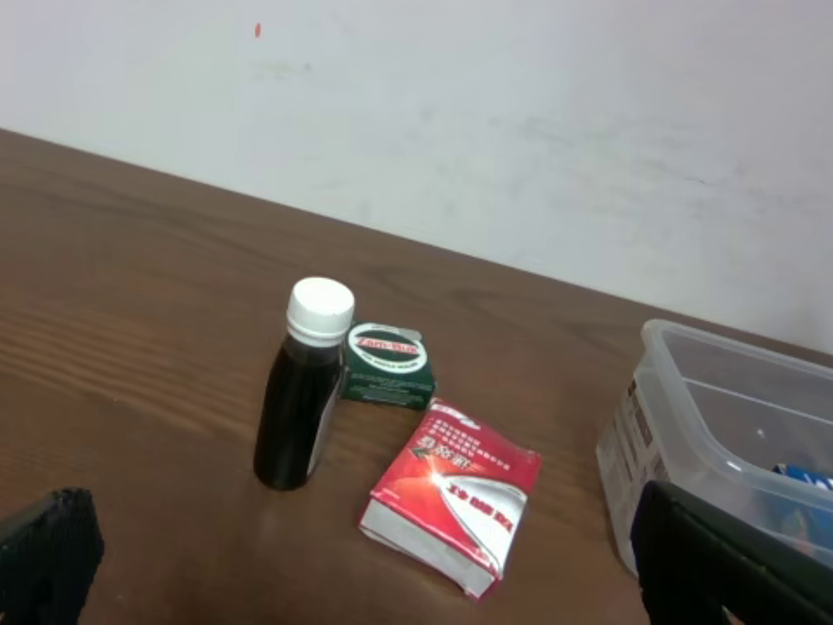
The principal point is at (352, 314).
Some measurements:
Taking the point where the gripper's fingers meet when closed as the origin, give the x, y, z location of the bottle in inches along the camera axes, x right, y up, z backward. (-0.9, -0.1, -6.7)
